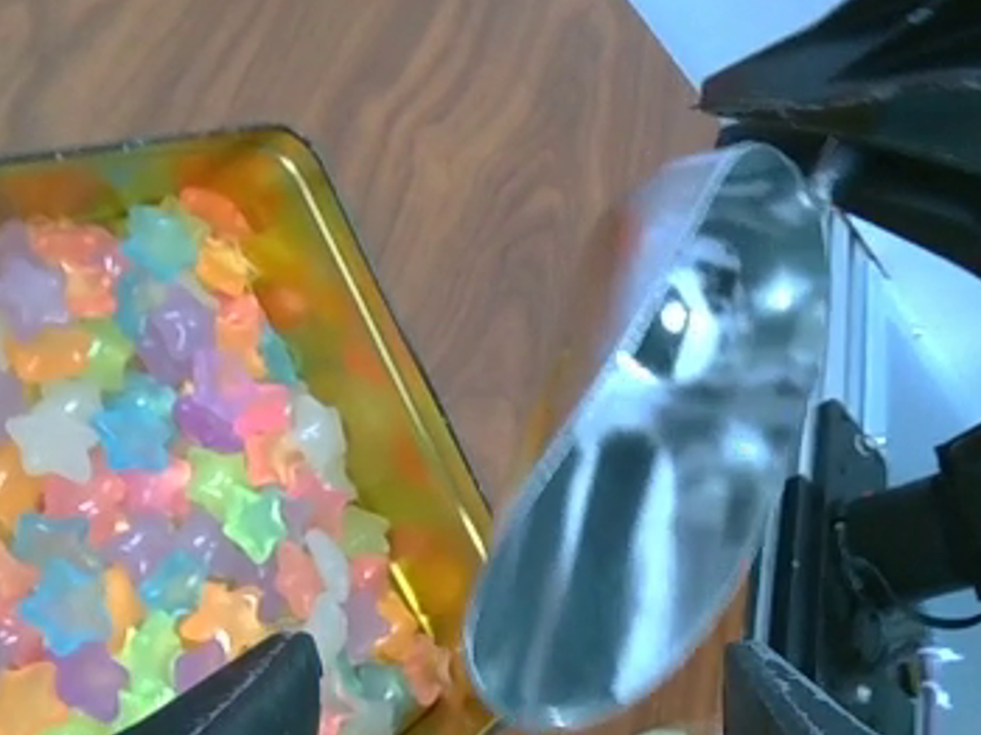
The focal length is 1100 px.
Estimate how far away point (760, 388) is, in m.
0.213
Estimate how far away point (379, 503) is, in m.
0.331
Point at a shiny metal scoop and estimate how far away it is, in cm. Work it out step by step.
Pixel: (682, 385)
Opposite edges: (571, 726), (756, 143)
Apparent span = √((756 - 571)² + (726 - 143)²) = 612 px
Real span ≈ 10.9 cm
Distance from the camera = focal length · real span / apparent span = 1100 · 10.9 / 612 = 19.6 cm
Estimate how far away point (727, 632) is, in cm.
49.6
